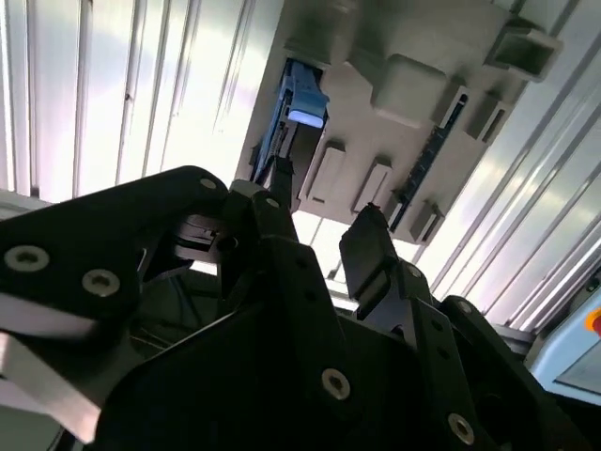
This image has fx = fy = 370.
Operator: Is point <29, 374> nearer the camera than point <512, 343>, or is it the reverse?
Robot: Point <29, 374>
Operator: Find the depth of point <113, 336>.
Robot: 6.4 cm
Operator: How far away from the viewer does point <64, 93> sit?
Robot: 32.3 cm
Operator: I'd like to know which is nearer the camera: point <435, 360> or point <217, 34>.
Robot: Point <435, 360>
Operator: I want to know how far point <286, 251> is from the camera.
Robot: 9.0 cm
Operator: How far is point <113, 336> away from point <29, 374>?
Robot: 1.4 cm
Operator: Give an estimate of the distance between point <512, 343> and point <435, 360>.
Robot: 49.3 cm
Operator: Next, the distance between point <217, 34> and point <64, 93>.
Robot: 14.7 cm
